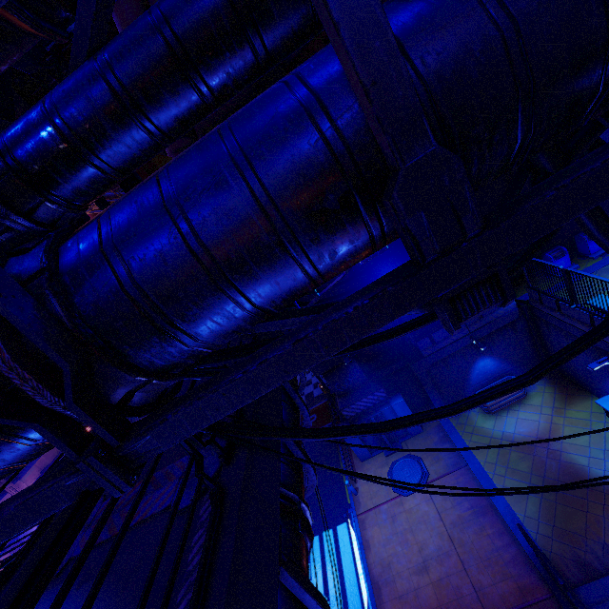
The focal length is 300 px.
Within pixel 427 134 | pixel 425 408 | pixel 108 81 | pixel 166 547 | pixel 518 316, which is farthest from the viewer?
pixel 425 408

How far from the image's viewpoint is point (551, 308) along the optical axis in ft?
43.6

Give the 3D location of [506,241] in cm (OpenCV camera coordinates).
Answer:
(107, -33, 161)

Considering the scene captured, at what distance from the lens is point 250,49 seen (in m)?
2.15

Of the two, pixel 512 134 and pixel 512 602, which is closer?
pixel 512 134

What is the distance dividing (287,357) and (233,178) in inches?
42.3

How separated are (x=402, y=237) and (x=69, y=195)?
259cm

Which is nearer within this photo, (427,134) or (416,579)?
(427,134)

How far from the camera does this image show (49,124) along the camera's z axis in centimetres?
215

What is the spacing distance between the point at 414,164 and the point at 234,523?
10.5 feet

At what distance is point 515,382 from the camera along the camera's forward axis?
10.5 feet

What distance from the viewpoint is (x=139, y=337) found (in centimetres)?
198

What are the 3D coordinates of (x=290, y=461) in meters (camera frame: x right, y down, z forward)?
(-0.23, 2.60, 5.04)

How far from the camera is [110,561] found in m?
1.96

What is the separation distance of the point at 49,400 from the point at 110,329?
542 mm

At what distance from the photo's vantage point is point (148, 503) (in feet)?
13.0

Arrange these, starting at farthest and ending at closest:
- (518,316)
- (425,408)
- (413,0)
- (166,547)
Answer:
(425,408) > (518,316) > (166,547) > (413,0)

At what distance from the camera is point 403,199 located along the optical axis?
1523 mm

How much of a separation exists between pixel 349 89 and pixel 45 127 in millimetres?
2149

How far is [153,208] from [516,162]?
2.33 metres

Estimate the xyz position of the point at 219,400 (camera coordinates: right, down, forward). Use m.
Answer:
(-0.52, 0.58, 1.86)

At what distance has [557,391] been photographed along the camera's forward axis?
14922 mm

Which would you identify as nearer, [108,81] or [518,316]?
[108,81]
